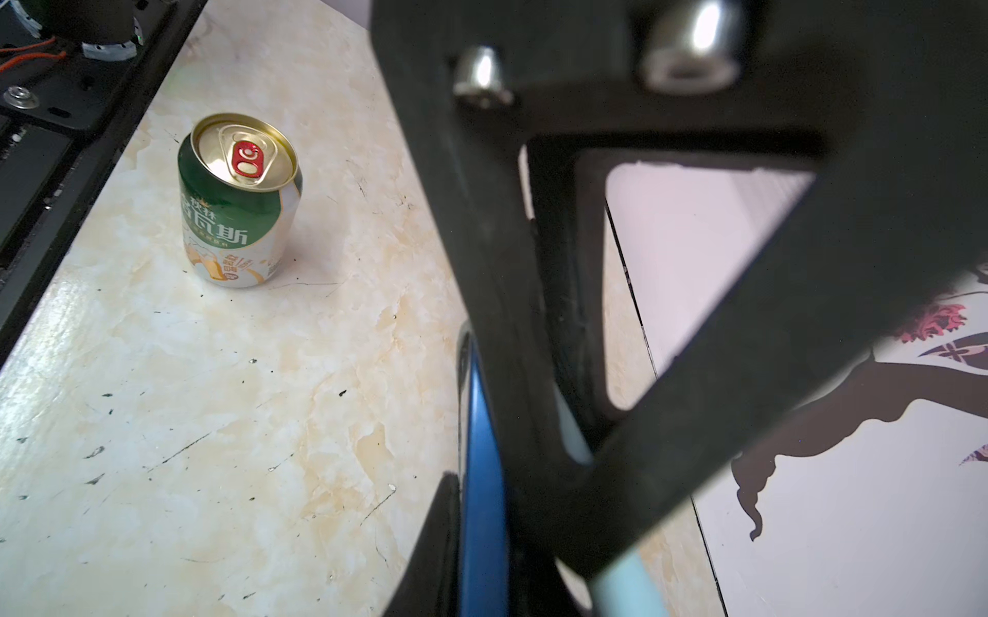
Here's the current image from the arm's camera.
Prompt: Actual length of the green can, please.
Response: 0.117m end to end.

Prompt: What's the depth of the green can in this frame?
Response: Looks like 0.205m.

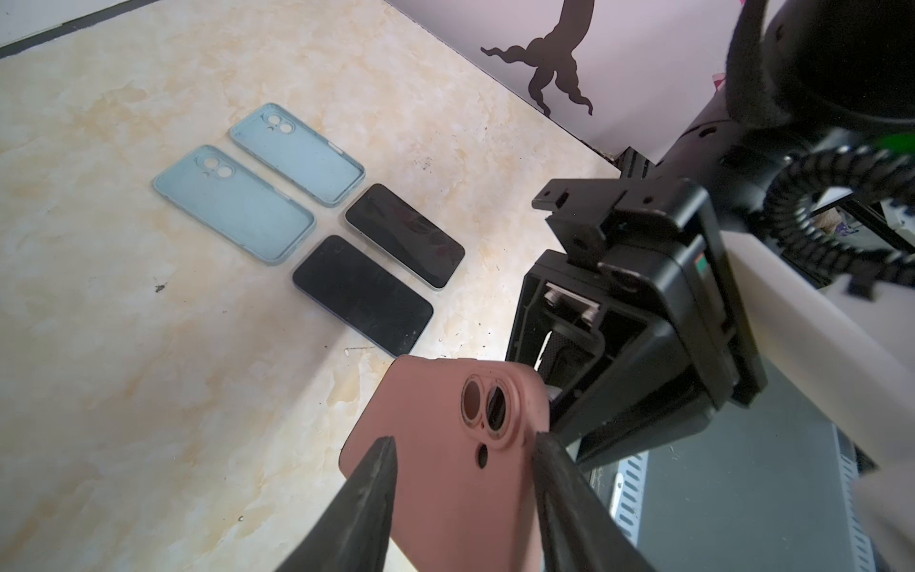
Prompt: Actual length of the phone case at (287,146), please.
Response: 0.155m end to end.

Prompt: What's the depth of the phone case at (287,146) in this frame?
Response: Looks like 0.404m.

